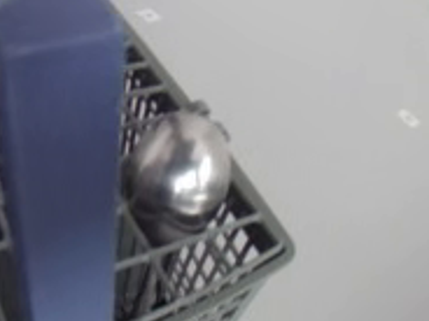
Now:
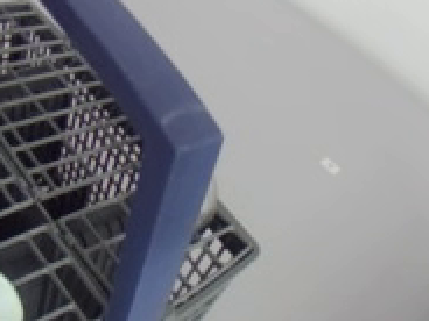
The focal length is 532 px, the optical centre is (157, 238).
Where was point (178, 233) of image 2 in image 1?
moved
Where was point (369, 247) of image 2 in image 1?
out of view
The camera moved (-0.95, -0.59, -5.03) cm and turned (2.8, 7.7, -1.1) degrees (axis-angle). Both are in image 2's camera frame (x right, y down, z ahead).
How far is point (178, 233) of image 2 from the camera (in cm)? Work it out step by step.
In image 1: it moved, so can't triangulate
Depth ≈ 14.6 cm
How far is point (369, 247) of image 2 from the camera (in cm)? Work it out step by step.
In image 1: out of view, so can't triangulate
Depth ≈ 43.0 cm
